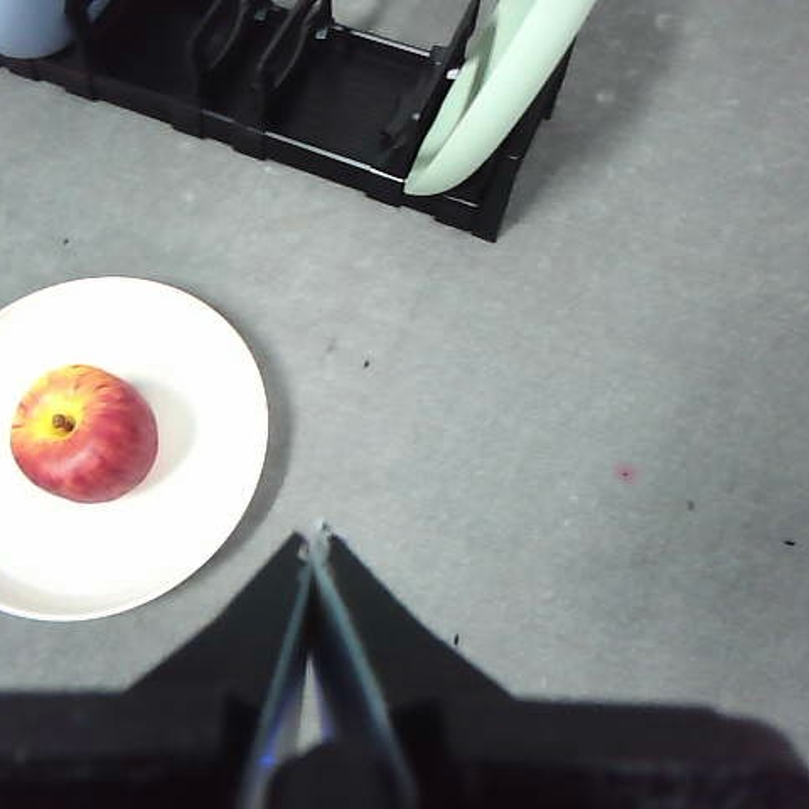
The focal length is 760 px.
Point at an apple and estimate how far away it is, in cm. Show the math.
Location: (85, 433)
Endpoints: (19, 402), (149, 467)
Size in the image = sqrt((149 - 19)**2 + (467 - 402)**2) = 145 px
Physical size ~ 7.4 cm
Depth = focal length * physical size / size in the image = 760 * 7.4 / 145 = 38.8 cm
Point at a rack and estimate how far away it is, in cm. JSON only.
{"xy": [329, 100], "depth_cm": 53.3}
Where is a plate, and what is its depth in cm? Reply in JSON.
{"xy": [36, 555], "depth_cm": 42.0}
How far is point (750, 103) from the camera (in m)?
0.52
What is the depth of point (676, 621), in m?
0.40
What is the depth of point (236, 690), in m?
0.08
